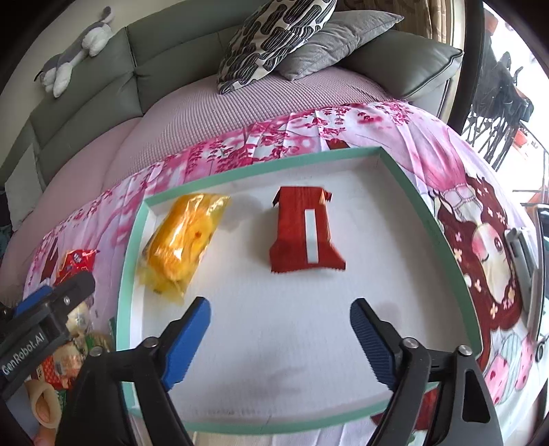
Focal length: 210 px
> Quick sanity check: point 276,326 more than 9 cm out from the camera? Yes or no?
Yes
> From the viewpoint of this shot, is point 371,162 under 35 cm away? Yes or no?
Yes
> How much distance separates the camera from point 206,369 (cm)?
14.3 cm
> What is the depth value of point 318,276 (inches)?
6.7 in
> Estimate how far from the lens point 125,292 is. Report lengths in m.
0.162 m
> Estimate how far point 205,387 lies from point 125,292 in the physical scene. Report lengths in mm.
117 mm
